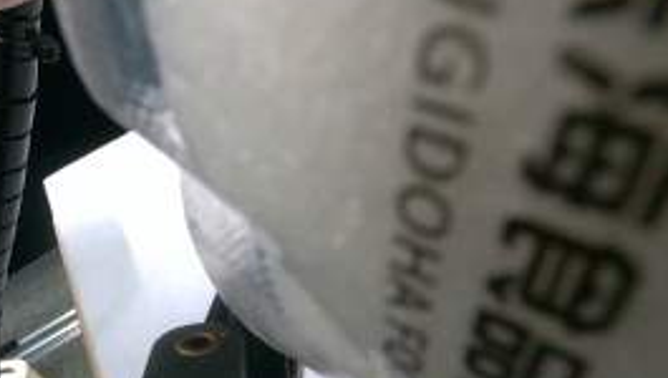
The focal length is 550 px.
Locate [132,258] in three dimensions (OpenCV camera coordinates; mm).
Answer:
(-117, 41, 317)

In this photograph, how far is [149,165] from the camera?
0.378 m

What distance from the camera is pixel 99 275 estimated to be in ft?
1.034

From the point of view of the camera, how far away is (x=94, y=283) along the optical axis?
312 millimetres

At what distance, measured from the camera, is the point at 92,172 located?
0.393 meters

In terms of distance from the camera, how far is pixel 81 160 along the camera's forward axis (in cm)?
40.8

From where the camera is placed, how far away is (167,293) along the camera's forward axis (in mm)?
288

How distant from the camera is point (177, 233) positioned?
320 mm

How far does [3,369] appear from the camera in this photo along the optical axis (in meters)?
1.099

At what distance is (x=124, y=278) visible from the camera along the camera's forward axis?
30.7cm
